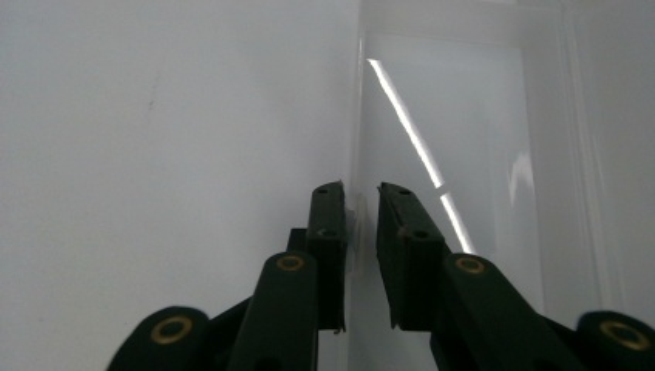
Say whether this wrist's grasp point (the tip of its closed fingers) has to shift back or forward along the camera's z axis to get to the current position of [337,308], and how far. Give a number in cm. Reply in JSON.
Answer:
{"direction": "back", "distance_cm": 4.3}

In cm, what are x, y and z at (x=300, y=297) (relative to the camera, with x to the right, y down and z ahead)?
(-0.5, 1.9, 5.8)

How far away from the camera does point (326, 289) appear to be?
0.229 feet

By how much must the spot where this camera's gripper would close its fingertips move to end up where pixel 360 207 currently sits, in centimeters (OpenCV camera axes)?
(0.1, 0.0, -1.4)

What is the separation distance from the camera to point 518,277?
0.114m

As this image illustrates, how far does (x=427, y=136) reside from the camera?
126mm

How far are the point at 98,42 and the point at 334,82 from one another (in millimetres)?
93

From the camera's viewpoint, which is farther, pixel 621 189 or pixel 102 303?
pixel 621 189

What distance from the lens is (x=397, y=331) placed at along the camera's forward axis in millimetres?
106

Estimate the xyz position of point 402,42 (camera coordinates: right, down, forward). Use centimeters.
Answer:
(3.1, -5.8, 13.6)

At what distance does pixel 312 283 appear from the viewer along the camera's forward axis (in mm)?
61

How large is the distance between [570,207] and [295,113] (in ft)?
0.351

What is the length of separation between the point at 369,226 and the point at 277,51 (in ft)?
0.263

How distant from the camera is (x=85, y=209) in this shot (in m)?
0.112

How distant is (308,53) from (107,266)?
10.4 centimetres

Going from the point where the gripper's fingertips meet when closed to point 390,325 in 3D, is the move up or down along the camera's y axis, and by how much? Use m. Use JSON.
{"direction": "down", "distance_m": 0.037}

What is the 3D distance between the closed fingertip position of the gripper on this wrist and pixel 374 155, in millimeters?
22

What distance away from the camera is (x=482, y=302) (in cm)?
5.6

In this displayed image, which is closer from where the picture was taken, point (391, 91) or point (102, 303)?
point (102, 303)

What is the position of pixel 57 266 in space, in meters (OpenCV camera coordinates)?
(-0.086, 0.026, 0.106)

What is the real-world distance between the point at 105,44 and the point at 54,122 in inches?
1.41

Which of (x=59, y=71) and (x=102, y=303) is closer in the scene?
(x=102, y=303)

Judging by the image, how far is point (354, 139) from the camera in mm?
124

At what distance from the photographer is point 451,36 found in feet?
0.455
